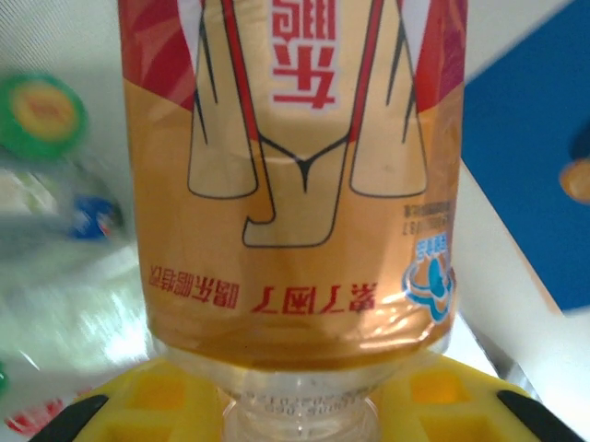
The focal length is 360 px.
Checking: how far is the plastic bottle at column 295, row 184 from my camera right now? Use a full sentence.
Answer: From the look of it, the plastic bottle at column 295, row 184 is 6.8 cm from the camera.
Is pixel column 482, row 140 farther from the camera than pixel column 242, row 109?
Answer: Yes.
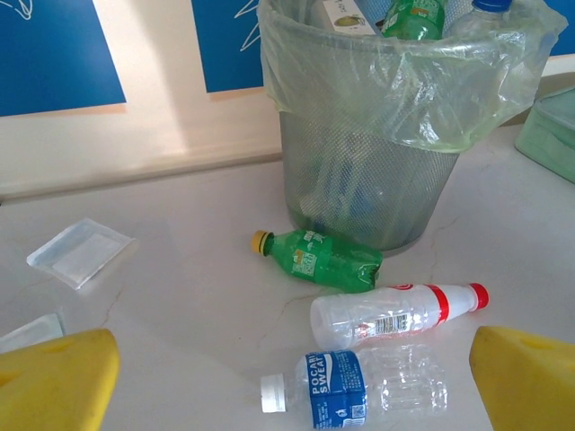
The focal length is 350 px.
Checking: how far is pixel column 343, row 284 from my camera right now? Use a full sentence.
Answer: From the look of it, pixel column 343, row 284 is 40.4 cm from the camera.
Is the Pocari Sweat bottle at column 355, row 391 farther from the camera than pixel column 178, row 301?
Answer: No.
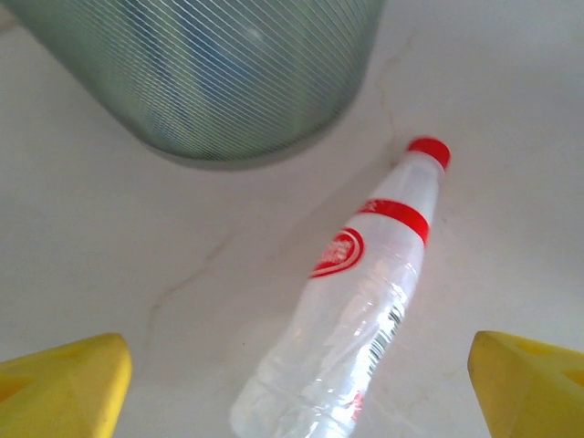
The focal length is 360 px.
Checking: how far is the red cap at column 430, row 151 from my camera right now? Use a full sentence.
Answer: From the look of it, the red cap at column 430, row 151 is 23.0 cm from the camera.
Is pixel column 486, row 358 farther from the camera than pixel column 283, row 107?
Answer: No.
